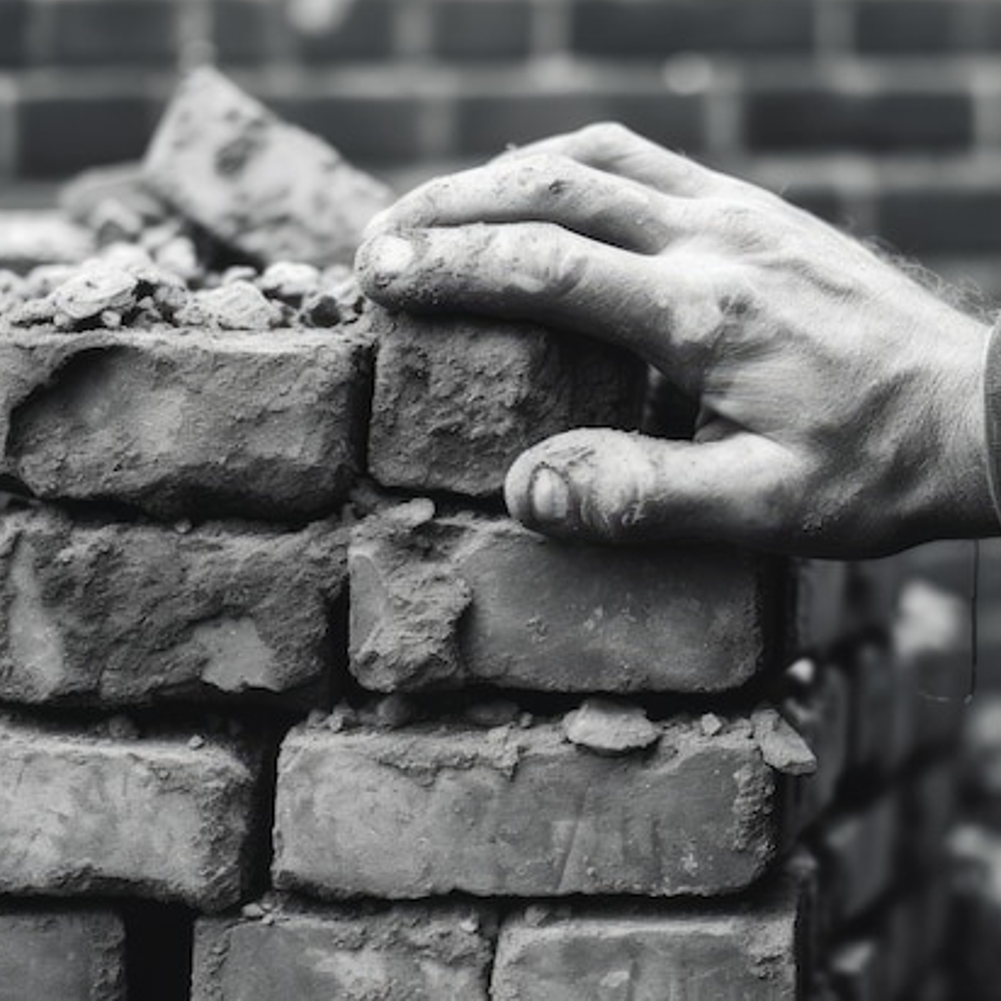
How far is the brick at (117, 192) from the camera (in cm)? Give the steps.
Edge pixels: (56, 206), (160, 200)
Physical size ≈ 13.2 cm
Size in the image = √((160 − 56)² + (206 − 200)²) = 104 px
Focal length ≈ 1580 px
Distance from the camera = focal length × physical size ÷ size in the image = 1580 × 13.2 ÷ 104 = 200.5 cm
